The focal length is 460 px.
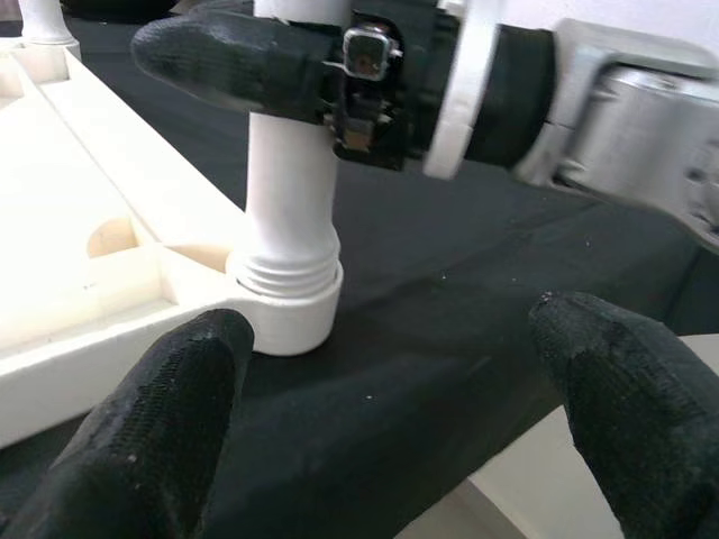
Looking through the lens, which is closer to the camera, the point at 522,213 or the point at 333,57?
the point at 333,57

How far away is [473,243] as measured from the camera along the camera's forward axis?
0.355 m

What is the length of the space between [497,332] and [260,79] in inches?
7.72

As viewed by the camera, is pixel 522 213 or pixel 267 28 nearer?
pixel 267 28

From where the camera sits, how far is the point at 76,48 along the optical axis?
512 mm

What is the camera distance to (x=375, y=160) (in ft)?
0.533

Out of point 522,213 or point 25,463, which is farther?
point 522,213

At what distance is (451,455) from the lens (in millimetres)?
237

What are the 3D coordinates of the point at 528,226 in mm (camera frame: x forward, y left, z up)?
(395, -144, 37)

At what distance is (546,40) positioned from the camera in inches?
5.45

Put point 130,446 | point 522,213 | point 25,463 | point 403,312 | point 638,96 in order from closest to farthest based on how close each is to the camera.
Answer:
point 130,446 < point 638,96 < point 25,463 < point 403,312 < point 522,213

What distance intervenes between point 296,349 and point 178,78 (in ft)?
0.434

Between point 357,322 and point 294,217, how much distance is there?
3.30 inches

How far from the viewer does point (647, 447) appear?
2.58 inches

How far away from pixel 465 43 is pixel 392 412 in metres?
0.155

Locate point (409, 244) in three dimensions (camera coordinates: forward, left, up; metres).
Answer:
(0.338, -0.035, 0.018)

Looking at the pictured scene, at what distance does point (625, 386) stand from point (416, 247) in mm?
267

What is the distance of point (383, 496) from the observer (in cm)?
21.4

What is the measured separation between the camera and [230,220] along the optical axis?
9.82 inches

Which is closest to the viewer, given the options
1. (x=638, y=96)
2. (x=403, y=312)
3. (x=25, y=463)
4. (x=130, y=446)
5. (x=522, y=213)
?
(x=130, y=446)

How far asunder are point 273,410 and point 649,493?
162 millimetres

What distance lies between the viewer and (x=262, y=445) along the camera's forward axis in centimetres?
18.8

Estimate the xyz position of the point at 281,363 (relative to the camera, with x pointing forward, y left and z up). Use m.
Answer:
(0.223, 0.039, -0.046)
